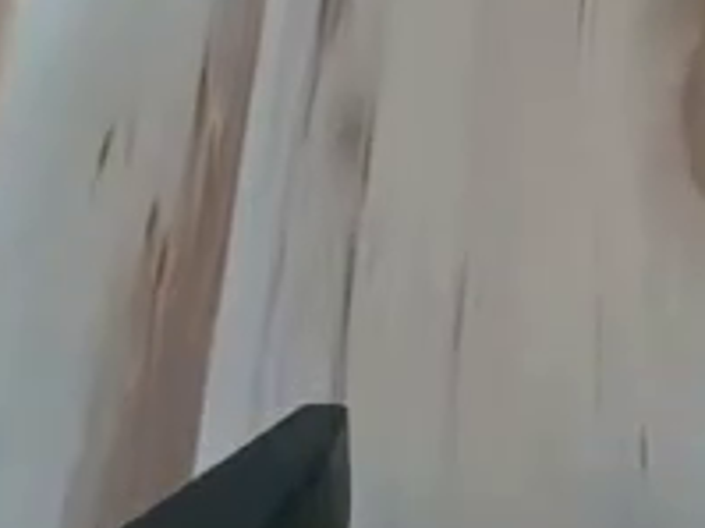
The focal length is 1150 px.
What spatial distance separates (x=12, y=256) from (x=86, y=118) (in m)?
0.022

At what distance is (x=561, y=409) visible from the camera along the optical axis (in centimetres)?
12.0

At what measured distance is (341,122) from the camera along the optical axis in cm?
14.8

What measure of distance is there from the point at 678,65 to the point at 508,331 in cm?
3.8

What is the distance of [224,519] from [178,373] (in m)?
0.062

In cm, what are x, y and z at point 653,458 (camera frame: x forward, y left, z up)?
(11.3, -3.1, -2.0)

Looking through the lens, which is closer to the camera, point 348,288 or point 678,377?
point 678,377

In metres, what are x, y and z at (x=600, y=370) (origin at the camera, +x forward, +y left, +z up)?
(0.120, -0.026, -0.011)

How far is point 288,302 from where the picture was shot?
139 mm

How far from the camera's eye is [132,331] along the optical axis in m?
0.146

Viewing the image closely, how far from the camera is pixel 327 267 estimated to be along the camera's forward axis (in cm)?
13.9

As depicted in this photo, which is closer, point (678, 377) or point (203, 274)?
point (678, 377)

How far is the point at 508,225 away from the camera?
132mm

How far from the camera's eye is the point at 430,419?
0.410 feet

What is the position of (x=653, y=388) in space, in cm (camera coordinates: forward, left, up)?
(11.7, -3.1, -1.3)

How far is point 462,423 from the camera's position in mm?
123

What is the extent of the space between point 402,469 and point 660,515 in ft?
0.093

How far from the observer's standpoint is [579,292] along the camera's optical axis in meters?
0.124

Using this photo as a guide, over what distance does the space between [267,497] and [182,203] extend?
0.245 feet

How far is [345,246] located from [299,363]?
1.5cm
